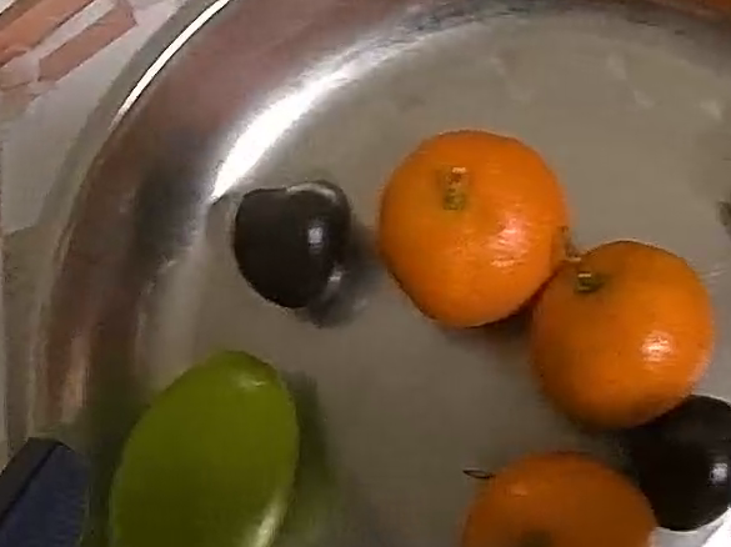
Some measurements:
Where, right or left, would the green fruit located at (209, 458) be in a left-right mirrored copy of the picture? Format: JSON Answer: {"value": "right"}
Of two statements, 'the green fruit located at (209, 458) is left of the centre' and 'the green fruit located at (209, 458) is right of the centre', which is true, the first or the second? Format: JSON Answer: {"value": "the first"}
